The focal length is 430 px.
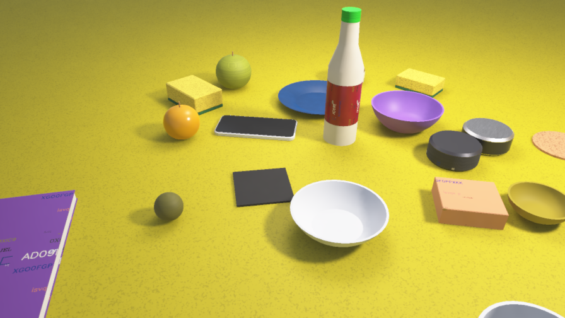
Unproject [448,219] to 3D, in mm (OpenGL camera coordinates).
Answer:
(229, -83, -589)

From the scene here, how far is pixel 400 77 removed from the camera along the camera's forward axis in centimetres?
96.9

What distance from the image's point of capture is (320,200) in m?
0.61

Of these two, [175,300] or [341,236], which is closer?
[175,300]

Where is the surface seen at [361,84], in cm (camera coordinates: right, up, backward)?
(13.2, 12.6, -71.9)

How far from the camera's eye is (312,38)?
1.29 metres

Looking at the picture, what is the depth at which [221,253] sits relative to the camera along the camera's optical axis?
0.54 metres

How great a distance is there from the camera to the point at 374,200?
1.945 feet

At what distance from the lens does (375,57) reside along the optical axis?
116.3cm

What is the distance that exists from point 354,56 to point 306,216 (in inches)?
10.88

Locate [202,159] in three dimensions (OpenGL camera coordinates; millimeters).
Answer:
(-136, -1, -726)

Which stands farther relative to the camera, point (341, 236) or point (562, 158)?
point (562, 158)

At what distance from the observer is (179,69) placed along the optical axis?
1069 millimetres

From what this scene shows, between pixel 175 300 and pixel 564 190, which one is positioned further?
pixel 564 190

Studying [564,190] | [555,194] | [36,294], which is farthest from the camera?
[564,190]

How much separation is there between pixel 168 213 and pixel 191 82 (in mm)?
405

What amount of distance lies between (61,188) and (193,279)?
0.957 ft

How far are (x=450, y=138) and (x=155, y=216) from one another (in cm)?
49.4

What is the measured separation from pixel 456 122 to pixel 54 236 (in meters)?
0.72

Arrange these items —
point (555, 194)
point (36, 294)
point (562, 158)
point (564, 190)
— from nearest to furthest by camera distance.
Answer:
point (36, 294) < point (555, 194) < point (564, 190) < point (562, 158)

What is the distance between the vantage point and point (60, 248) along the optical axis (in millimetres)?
536

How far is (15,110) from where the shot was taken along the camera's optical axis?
2.855ft

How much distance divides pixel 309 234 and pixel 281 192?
0.13 metres
